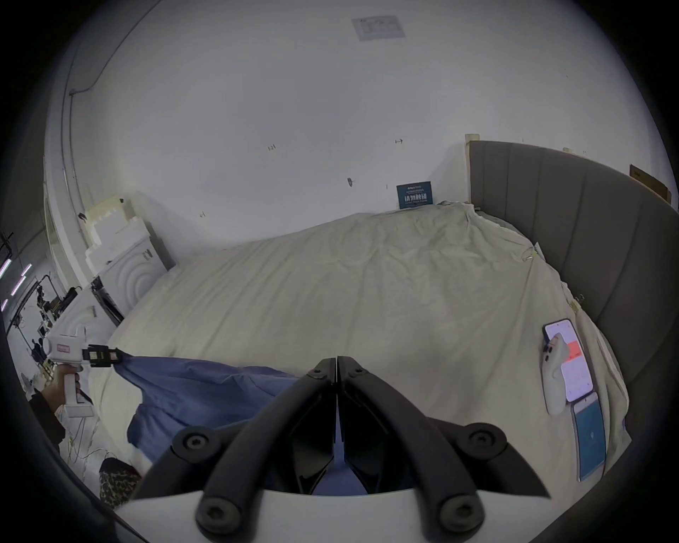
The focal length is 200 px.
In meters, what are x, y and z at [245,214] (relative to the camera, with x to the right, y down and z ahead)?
(-0.562, -0.344, 1.087)

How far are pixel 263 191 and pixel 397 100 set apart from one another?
828mm

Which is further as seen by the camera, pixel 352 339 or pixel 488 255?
pixel 488 255

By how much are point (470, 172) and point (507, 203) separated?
0.327m

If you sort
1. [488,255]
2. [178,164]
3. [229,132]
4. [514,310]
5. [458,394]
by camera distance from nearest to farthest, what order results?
[458,394] < [514,310] < [488,255] < [229,132] < [178,164]

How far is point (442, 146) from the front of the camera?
76.4cm

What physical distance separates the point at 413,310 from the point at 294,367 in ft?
0.885

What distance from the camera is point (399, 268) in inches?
20.59

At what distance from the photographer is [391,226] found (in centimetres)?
76.9

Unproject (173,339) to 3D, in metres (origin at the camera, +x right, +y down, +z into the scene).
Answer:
(-0.559, 0.226, 0.496)

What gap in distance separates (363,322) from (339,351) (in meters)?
0.080

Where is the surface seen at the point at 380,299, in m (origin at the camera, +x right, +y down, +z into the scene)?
(0.093, 0.063, 0.453)

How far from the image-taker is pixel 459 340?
0.999 feet

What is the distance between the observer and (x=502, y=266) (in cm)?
39.8

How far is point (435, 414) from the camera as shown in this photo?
22.4cm

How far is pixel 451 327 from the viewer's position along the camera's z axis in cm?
33.2

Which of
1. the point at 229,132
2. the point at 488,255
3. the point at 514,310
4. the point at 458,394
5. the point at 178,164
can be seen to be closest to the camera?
the point at 458,394

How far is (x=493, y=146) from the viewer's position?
1.584 feet

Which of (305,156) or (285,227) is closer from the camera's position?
(305,156)

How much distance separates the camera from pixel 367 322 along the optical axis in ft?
1.335

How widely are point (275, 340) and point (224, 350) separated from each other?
0.148 metres

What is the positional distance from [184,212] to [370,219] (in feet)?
4.219
